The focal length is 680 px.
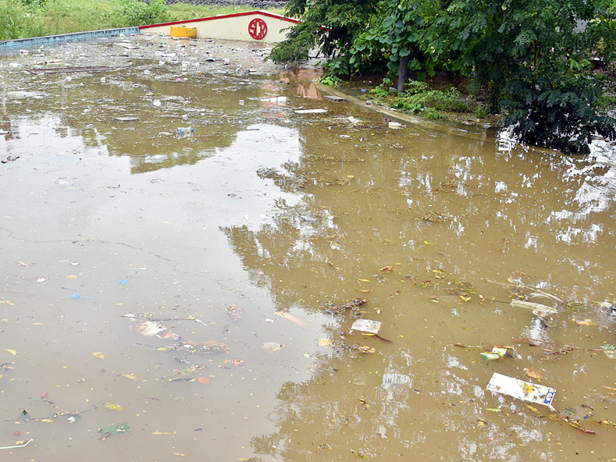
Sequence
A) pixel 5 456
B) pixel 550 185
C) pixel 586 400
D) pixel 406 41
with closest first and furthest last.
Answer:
1. pixel 5 456
2. pixel 586 400
3. pixel 550 185
4. pixel 406 41

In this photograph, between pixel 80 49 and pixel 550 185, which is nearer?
pixel 550 185

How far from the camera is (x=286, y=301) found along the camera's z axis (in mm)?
3872

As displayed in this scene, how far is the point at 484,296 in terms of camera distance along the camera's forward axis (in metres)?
4.02

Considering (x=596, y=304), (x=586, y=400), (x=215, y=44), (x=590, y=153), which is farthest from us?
(x=215, y=44)

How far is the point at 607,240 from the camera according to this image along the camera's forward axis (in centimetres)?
495

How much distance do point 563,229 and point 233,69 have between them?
8.39 meters

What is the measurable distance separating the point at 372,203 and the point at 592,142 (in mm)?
3616

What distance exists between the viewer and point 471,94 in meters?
7.80

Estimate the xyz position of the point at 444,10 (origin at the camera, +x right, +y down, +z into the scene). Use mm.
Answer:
(1557, -2526, 7841)

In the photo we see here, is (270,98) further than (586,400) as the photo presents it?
Yes

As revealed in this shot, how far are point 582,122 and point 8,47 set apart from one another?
11.4 meters

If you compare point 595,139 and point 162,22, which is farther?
point 162,22

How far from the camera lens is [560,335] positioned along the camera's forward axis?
364 cm

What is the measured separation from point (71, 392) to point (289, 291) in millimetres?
1452

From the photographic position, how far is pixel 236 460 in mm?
2643

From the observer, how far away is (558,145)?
24.1 feet

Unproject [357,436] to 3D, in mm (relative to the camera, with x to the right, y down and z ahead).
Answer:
(205, 854, 2829)

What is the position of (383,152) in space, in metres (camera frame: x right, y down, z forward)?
(0.77, -0.81, 7.01)

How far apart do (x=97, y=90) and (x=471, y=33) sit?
5.32m

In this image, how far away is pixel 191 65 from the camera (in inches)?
492

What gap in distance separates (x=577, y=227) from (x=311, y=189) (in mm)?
2087

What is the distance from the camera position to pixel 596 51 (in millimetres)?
8777
